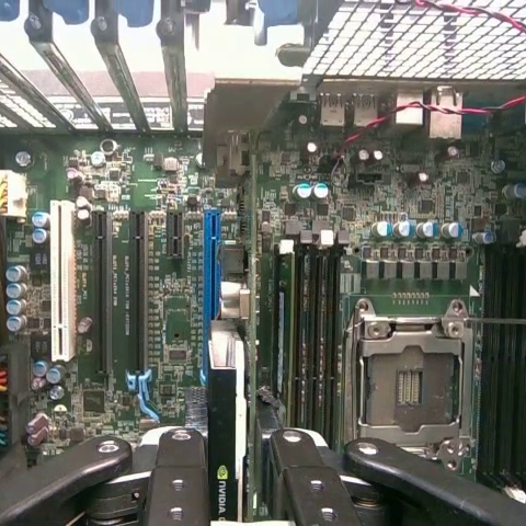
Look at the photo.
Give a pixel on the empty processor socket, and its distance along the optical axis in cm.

(409, 382), 25.0 cm

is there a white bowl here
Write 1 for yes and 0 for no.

0

